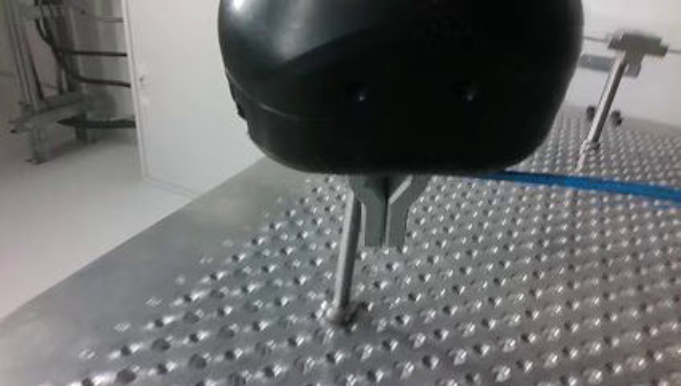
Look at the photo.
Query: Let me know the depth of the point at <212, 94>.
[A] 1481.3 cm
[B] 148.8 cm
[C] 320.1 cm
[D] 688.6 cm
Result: B
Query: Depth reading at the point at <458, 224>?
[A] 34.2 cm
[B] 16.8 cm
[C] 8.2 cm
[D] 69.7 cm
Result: A
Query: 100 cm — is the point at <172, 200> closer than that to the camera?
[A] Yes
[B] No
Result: B
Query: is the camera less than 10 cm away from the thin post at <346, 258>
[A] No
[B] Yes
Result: A
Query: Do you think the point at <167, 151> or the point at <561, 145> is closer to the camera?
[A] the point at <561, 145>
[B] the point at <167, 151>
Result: A
